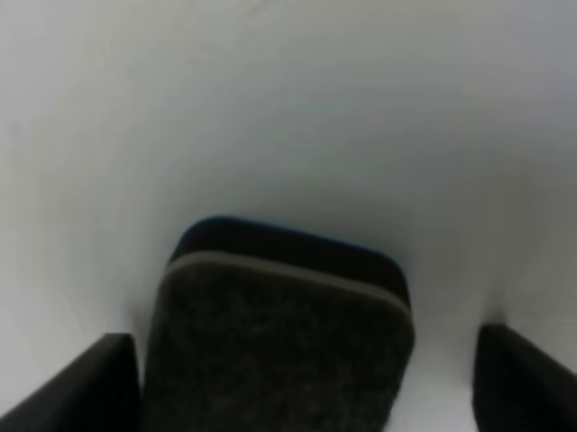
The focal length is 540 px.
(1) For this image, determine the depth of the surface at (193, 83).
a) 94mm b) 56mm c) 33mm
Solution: a
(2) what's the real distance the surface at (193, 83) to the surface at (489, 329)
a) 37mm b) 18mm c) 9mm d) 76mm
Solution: d
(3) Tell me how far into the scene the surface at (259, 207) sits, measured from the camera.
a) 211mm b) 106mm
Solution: b
